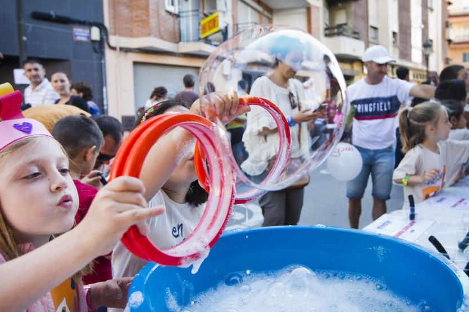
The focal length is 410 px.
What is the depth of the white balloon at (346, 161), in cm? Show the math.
Edge pixels: (344, 142), (344, 181)
Real span ≈ 31.8 cm
Span in pixels = 181 - 142 = 39 px
Depth = focal length * real span / span in pixels = 410 * 31.8 / 39 = 334.3 cm
